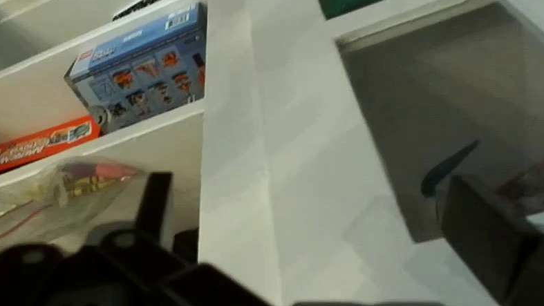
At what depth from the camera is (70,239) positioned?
50.8 centimetres

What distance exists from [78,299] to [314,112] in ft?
0.766

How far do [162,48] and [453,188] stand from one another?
0.533m

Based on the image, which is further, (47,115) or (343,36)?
(47,115)

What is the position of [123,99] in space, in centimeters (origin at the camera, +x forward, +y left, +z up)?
(67.9, 20.5, 7.3)

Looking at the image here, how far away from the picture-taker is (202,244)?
280mm

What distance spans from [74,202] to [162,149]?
0.296 feet

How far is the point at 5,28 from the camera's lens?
0.967 meters

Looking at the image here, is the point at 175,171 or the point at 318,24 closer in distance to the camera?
the point at 318,24

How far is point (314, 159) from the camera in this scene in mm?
293

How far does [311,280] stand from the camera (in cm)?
23.5

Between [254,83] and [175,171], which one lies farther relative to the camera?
[175,171]

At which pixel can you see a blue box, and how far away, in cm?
[146, 70], 65.5 cm

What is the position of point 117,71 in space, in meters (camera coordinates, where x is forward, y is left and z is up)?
(0.650, 0.204, 0.108)

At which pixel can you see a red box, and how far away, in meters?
[21,153], 0.737 meters

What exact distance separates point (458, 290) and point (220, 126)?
200 mm

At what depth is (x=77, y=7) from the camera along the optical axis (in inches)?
37.73

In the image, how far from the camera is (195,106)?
1.453 ft

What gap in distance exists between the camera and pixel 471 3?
1.287 feet
